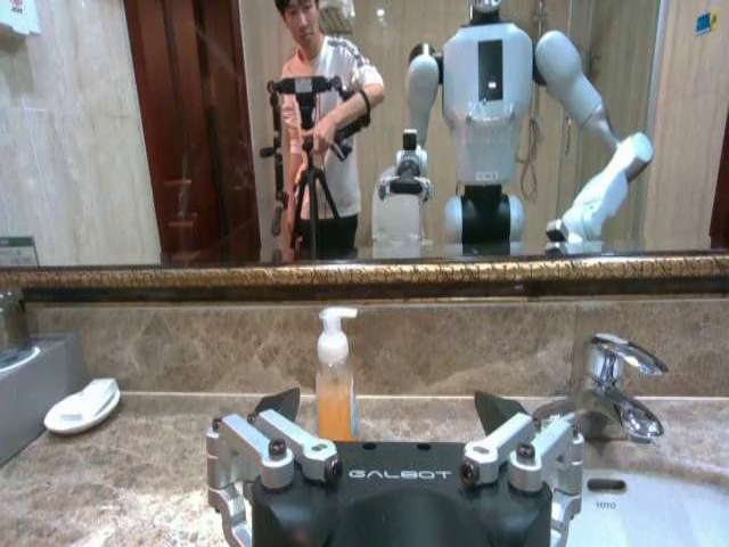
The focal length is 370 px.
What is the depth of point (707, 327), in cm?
52.9
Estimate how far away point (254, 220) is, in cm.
197.8
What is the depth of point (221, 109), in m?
1.861
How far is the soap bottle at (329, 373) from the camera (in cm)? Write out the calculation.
Physical span ≈ 4.7 cm
Endpoints: (317, 373), (352, 373)
Apparent span = 352 − 317 = 35 px
Distance = focal length × physical span / apparent span = 370 × 4.7 / 35 = 49.7 cm
